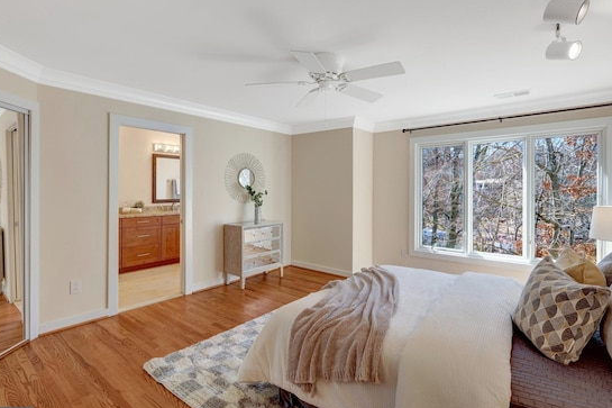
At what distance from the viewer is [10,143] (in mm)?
2663

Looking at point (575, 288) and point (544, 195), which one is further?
point (544, 195)

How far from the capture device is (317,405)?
170 cm

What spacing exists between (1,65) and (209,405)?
2.98 metres

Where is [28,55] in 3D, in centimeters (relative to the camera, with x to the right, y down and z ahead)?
(-224, -121, 255)

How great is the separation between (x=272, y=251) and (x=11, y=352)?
285 cm

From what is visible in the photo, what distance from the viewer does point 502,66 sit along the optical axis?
261cm

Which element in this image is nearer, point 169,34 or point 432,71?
point 169,34

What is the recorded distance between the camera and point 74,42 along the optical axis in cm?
230

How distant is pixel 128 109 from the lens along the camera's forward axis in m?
3.46

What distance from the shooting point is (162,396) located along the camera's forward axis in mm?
2100

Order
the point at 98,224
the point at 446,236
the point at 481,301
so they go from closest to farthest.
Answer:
the point at 481,301 → the point at 98,224 → the point at 446,236

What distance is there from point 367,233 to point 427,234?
3.02ft

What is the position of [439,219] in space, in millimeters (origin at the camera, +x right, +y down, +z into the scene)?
(2007, 228, 4585)

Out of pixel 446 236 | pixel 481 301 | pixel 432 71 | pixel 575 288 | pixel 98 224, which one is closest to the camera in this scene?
pixel 575 288

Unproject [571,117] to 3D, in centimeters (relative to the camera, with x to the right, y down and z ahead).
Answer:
(309, -101, 348)

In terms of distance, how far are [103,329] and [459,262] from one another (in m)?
4.31

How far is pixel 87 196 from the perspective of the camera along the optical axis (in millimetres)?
3202

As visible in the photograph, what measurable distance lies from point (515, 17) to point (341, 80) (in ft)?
4.00

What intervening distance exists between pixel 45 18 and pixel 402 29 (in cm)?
232

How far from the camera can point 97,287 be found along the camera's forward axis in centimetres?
333

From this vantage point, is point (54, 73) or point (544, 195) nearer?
point (54, 73)

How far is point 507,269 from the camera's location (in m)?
3.97
